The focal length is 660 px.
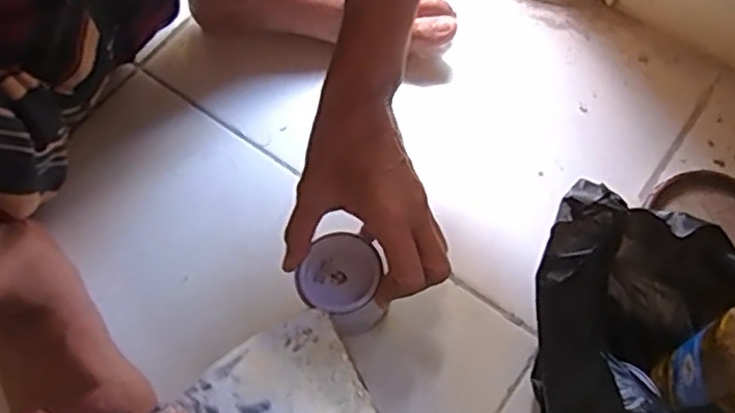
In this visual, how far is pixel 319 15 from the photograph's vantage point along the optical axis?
52.8 centimetres

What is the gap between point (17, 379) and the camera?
45.5cm

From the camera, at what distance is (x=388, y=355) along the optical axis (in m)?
0.457

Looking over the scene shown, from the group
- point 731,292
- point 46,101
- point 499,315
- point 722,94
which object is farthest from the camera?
point 722,94

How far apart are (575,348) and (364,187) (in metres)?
0.154

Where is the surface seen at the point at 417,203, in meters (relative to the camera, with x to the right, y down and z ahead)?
(0.031, -0.001, 0.400)

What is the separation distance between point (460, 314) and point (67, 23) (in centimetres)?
29.7

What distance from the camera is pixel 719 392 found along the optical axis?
301 millimetres

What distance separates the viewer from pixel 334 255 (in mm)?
437

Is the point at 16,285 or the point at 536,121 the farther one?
the point at 536,121

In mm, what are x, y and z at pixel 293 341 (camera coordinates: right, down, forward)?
(-43, 82, 398)

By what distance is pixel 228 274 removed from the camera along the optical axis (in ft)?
1.658

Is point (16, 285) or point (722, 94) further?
point (722, 94)

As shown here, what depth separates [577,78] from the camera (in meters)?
0.532

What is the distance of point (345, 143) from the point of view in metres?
0.399

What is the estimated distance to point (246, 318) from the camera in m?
0.489

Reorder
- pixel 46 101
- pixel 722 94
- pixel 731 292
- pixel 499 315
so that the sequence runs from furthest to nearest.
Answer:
1. pixel 722 94
2. pixel 499 315
3. pixel 46 101
4. pixel 731 292

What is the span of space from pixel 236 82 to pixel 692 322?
406mm

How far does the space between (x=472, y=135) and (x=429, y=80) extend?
5.9 cm

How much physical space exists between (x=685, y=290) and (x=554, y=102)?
0.191 metres

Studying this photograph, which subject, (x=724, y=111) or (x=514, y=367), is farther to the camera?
(x=724, y=111)

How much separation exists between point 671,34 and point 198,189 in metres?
0.403

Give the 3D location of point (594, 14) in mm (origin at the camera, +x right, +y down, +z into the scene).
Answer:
(195, -165, 551)
